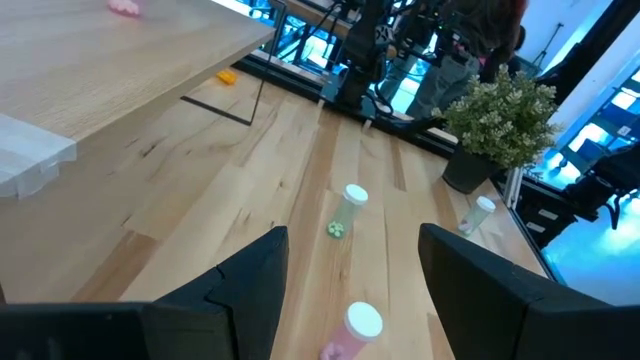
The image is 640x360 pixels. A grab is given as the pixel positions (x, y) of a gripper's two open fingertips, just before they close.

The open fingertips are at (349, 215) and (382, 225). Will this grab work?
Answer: No

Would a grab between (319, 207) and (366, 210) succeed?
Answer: Yes

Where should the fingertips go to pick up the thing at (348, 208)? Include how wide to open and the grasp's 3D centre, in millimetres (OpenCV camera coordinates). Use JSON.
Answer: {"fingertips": [[327, 201], [364, 222]], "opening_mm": 49, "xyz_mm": [25, 32, 368]}

